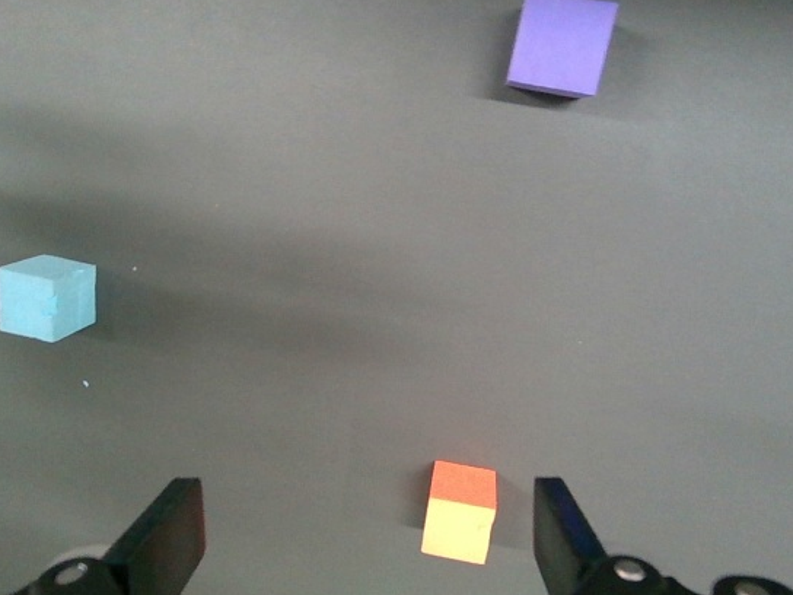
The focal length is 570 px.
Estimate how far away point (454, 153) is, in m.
0.474
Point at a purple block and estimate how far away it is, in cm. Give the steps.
Pixel: (563, 32)
Edges: (516, 34), (605, 53)
Apparent size = sqrt((605 - 516)**2 + (53 - 34)**2) = 91 px
True size ~ 6.2 cm
Depth = focal length * true size / apparent size = 570 * 6.2 / 91 = 38.8 cm
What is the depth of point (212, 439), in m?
0.597
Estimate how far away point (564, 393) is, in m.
0.522
